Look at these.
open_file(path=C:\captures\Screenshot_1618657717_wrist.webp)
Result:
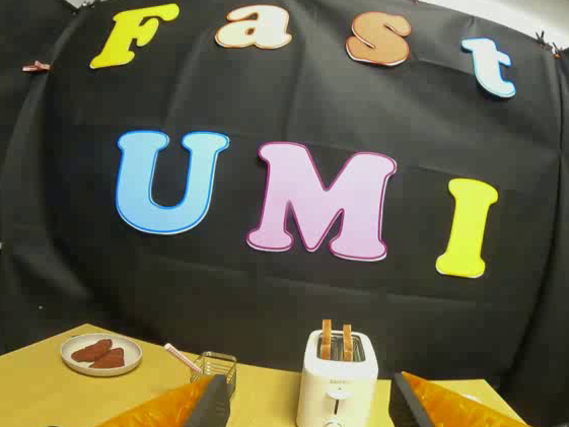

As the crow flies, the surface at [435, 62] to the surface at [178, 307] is 1131 mm.
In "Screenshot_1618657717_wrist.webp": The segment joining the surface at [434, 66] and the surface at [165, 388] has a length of 1215 mm.
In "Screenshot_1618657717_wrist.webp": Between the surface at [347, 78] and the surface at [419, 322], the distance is 803 mm.
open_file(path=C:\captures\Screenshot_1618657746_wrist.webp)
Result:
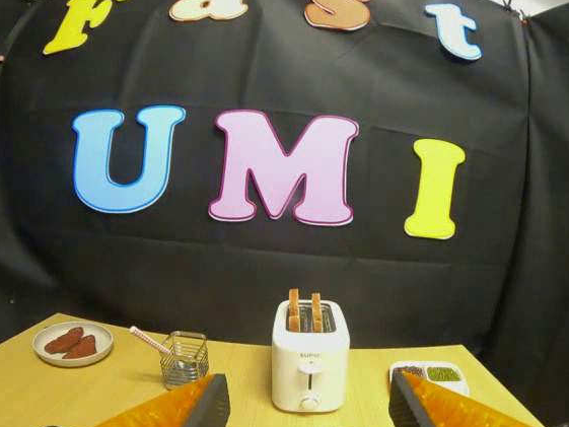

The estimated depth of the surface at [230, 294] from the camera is 802 mm.
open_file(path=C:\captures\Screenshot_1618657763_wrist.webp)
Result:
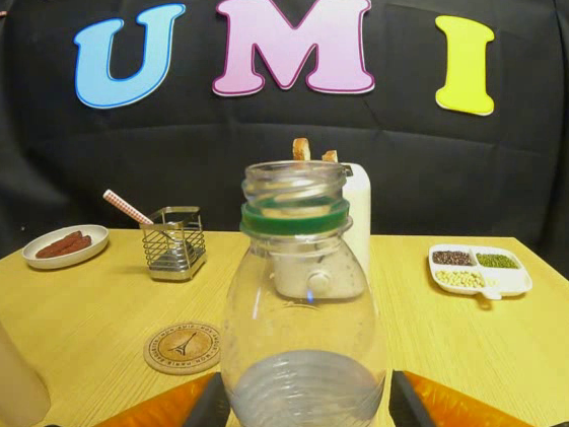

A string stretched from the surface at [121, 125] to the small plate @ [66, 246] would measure 362 mm.
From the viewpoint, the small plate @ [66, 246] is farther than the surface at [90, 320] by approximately 230 mm.
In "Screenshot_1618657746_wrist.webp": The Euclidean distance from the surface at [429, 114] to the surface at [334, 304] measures 643 mm.
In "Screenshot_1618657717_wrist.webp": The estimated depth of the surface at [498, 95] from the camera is 846 mm.
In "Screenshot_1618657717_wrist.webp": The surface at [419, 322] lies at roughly 777 mm from the camera.
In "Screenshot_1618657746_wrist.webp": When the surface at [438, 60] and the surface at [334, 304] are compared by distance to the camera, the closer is the surface at [334, 304].
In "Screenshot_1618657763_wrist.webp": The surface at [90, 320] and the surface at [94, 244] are 264 mm apart.
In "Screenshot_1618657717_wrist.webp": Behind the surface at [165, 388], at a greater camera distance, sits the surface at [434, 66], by 299 mm.
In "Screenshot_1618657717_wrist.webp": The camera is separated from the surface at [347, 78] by 876 mm.
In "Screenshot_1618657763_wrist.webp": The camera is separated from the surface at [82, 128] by 761 mm.
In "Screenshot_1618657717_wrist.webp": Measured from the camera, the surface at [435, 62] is 870 mm away.
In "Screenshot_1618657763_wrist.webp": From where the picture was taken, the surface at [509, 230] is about 720 mm away.
